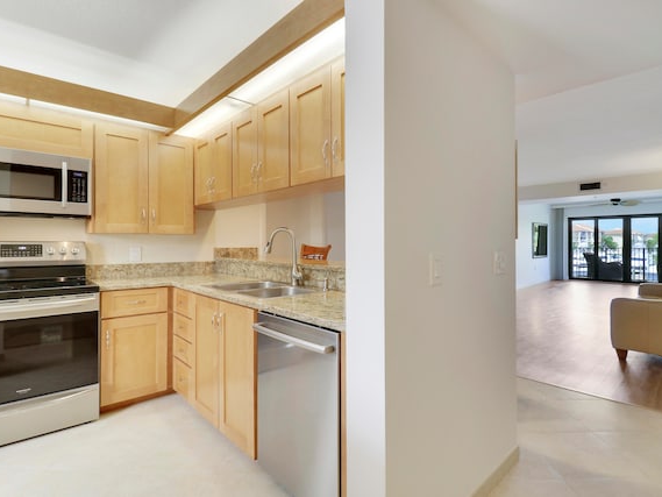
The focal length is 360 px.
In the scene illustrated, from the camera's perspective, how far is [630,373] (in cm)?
325

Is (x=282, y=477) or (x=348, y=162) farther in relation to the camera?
(x=282, y=477)

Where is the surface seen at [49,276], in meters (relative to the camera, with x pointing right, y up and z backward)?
(-2.14, -0.21, -2.79)

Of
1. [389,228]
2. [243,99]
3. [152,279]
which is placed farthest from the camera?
[152,279]

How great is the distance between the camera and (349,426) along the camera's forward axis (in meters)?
1.32

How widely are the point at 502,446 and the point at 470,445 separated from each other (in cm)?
40

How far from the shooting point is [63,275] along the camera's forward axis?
113 inches

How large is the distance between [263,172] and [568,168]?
5.29m

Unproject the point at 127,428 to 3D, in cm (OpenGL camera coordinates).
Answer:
(-135, -119, -241)

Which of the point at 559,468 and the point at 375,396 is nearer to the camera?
the point at 375,396

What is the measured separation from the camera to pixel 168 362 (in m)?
2.88

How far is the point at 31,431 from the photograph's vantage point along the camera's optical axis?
7.51 feet

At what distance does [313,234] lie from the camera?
295 cm

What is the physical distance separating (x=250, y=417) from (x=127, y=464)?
0.78 m

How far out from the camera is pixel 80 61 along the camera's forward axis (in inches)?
99.0

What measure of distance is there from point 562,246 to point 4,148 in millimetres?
12344

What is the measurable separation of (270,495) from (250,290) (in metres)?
1.33

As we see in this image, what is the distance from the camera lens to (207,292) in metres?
2.30

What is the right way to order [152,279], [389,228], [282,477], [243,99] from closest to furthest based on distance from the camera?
1. [389,228]
2. [282,477]
3. [243,99]
4. [152,279]

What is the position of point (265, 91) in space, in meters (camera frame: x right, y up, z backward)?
(-0.41, 1.00, -2.28)

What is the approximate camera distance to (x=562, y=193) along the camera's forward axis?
22.3ft

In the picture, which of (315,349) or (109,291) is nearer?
(315,349)

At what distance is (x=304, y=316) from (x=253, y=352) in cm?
50
